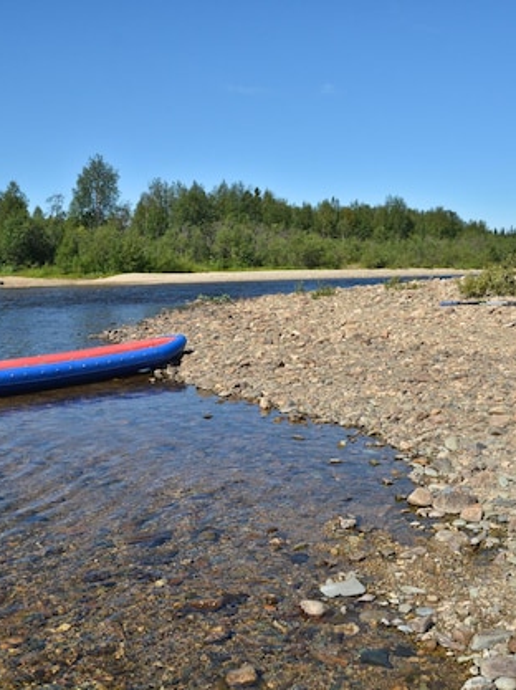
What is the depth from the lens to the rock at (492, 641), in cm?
548.0
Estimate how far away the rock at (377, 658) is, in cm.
547.3
